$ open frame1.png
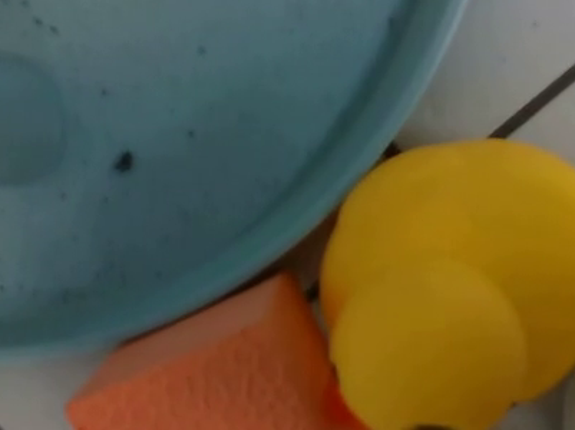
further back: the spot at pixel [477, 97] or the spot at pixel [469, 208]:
the spot at pixel [477, 97]
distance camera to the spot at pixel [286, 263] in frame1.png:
17.1 cm
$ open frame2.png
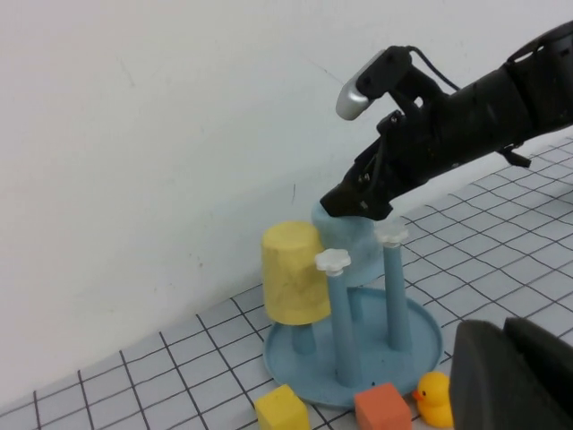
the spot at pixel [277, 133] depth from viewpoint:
65.1 cm
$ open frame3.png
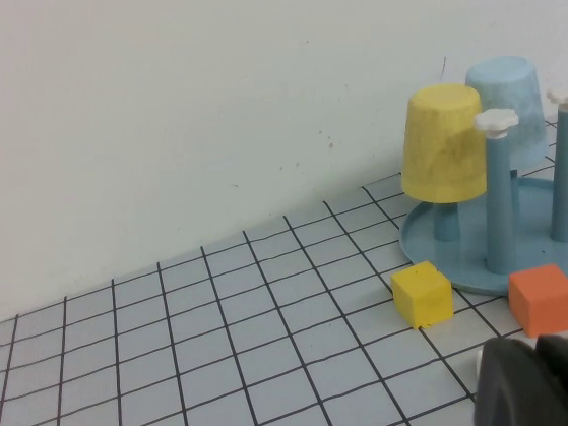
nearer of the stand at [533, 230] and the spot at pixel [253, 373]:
the spot at pixel [253, 373]
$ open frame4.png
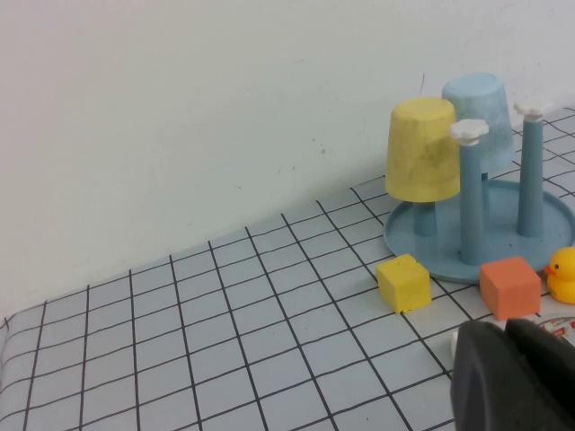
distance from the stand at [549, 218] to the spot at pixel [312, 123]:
27.6 cm
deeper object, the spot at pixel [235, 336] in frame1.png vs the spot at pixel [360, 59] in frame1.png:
the spot at pixel [360, 59] in frame1.png
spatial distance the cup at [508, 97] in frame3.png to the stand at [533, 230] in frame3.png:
12.6 cm
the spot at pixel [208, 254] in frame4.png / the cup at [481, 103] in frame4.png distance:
33.2 cm
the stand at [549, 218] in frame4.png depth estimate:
55.9 cm
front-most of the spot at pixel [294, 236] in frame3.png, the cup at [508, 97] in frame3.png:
the cup at [508, 97] in frame3.png
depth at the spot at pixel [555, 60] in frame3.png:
73.3 cm
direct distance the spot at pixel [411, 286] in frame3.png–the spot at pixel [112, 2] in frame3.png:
34.0 cm
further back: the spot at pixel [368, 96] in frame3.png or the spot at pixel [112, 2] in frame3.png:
the spot at pixel [368, 96] in frame3.png
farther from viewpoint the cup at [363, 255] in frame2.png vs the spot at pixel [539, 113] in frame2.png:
the cup at [363, 255] in frame2.png
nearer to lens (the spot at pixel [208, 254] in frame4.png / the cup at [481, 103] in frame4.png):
the cup at [481, 103] in frame4.png
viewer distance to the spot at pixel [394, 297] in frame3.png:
50.2 cm
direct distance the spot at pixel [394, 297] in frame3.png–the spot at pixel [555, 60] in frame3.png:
40.8 cm
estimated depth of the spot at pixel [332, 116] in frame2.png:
68.9 cm
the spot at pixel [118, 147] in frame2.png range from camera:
55.2 cm
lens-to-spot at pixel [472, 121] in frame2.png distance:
41.0 cm
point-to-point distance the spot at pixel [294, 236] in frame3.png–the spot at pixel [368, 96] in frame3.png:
16.9 cm
